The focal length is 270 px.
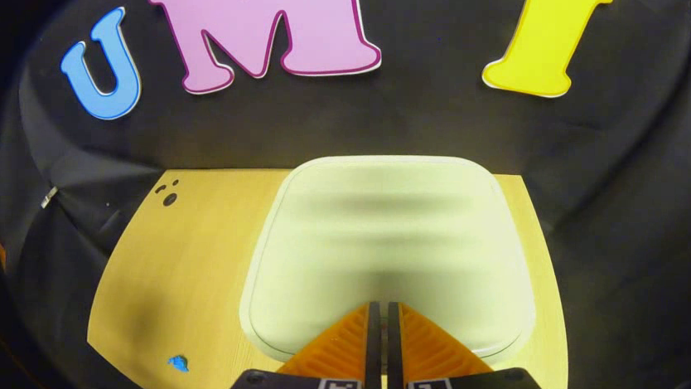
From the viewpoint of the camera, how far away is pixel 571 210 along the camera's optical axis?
1.737 feet

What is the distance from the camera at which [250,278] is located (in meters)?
0.182

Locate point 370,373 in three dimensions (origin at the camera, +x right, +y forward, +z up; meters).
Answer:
(0.006, 0.077, -0.075)

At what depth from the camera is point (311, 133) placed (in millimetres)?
519

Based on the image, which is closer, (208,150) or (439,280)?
(439,280)

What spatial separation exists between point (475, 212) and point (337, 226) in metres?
0.113

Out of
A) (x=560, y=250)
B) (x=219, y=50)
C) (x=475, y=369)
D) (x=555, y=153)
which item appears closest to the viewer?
(x=475, y=369)

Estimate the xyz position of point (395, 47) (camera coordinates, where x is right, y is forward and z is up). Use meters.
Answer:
(0.062, 0.315, 0.232)

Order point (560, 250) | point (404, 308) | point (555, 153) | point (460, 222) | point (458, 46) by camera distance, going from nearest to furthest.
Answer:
point (404, 308)
point (460, 222)
point (458, 46)
point (555, 153)
point (560, 250)

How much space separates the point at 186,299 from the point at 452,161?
1.878 ft

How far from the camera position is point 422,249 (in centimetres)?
18.4

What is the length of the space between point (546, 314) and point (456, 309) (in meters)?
0.361

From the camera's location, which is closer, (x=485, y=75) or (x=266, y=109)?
(x=485, y=75)

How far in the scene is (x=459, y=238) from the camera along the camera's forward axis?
184 millimetres

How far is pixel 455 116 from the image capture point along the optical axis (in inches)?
16.21

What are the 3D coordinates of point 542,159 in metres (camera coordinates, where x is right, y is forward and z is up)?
(0.420, 0.457, 0.089)

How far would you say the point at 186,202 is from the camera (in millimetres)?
667

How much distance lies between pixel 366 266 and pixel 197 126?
542mm

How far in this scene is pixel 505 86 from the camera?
1.070ft

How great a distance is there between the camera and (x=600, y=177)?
41.2 centimetres

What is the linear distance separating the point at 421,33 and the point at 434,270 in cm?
32.9

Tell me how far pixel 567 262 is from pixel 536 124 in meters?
0.474

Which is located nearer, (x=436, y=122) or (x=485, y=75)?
(x=485, y=75)
